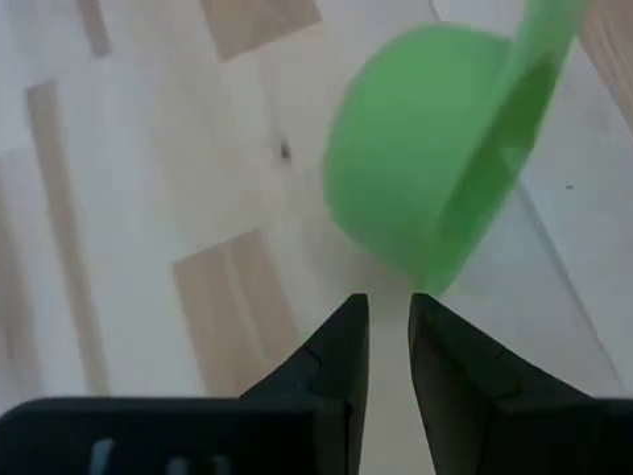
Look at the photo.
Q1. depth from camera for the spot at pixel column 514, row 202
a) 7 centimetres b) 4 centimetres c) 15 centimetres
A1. c

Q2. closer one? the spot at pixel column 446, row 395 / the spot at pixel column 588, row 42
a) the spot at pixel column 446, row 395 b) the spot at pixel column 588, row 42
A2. a

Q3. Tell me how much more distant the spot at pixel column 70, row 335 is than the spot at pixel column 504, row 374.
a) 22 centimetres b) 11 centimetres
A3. b

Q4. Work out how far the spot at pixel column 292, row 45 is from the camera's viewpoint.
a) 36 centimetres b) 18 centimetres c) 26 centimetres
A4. b

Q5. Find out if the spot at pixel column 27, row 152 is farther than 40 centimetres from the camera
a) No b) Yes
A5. a

